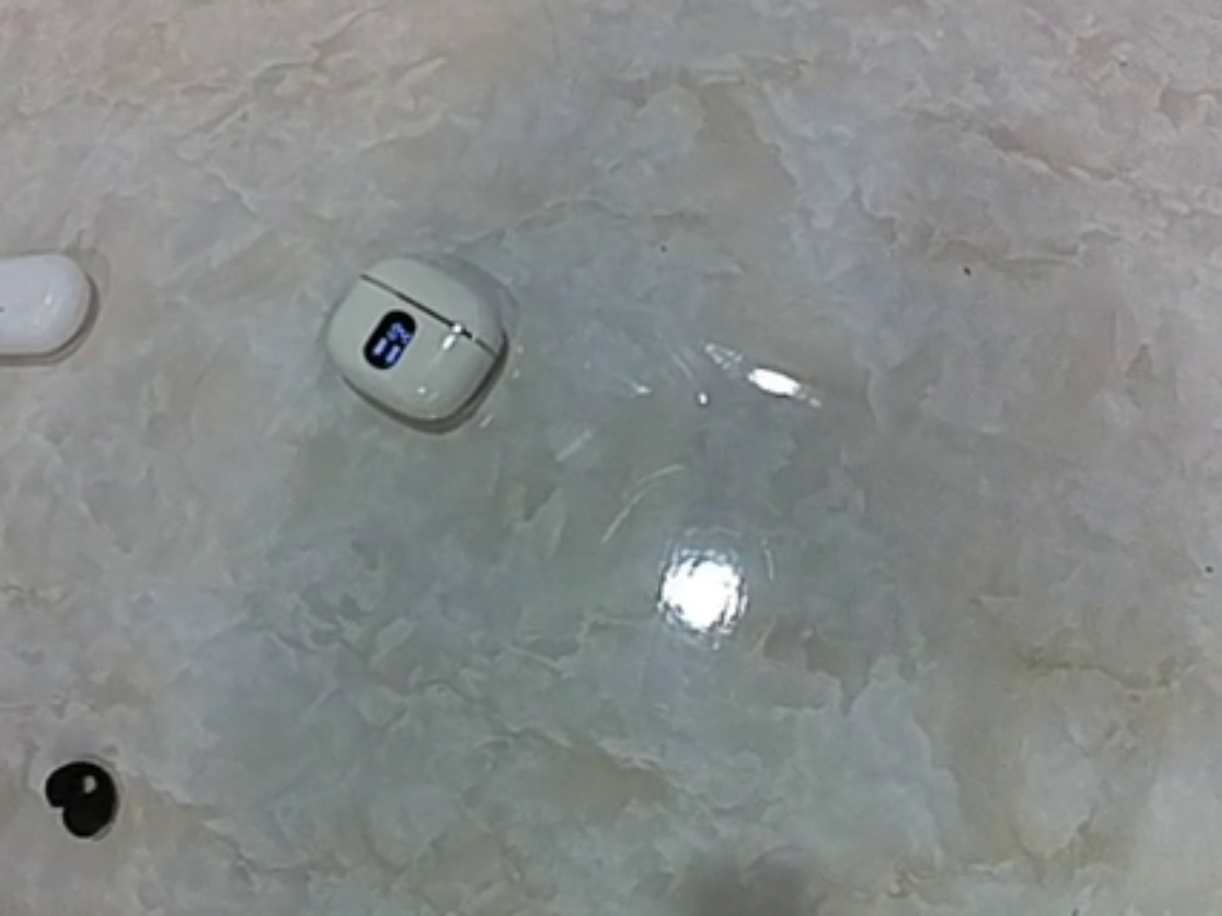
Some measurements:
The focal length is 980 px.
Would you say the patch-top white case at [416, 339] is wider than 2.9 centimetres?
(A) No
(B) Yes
B
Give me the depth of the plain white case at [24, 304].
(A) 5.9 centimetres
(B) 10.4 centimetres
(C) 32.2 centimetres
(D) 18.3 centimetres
C
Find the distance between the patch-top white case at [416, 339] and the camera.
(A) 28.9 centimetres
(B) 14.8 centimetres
A
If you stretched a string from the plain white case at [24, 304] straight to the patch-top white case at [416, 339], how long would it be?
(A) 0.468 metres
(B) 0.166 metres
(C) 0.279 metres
B
